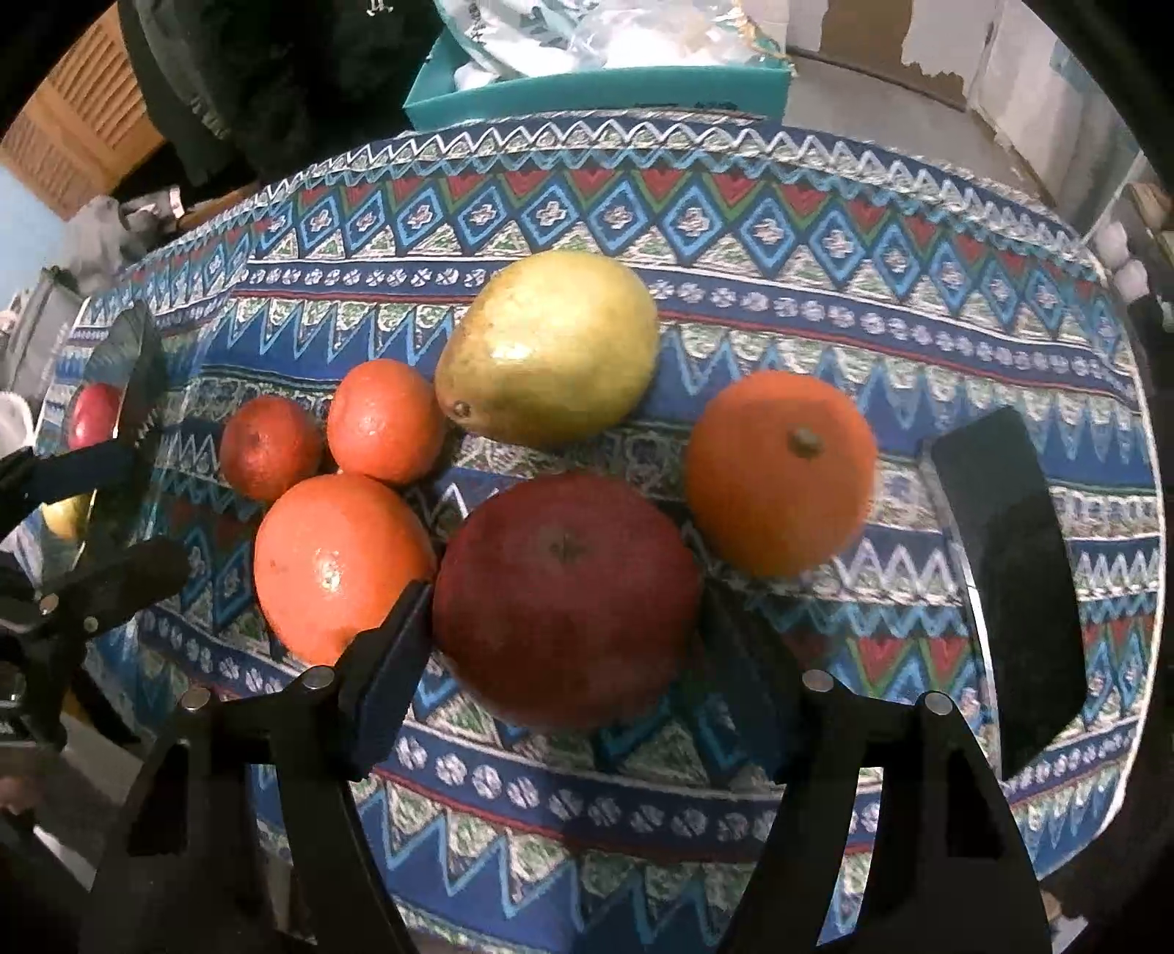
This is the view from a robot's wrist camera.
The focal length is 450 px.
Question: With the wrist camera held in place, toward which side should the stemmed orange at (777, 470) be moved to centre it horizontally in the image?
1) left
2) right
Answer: 1

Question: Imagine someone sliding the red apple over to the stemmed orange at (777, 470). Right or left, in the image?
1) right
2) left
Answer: 1

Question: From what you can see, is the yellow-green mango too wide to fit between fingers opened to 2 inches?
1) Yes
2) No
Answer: 1

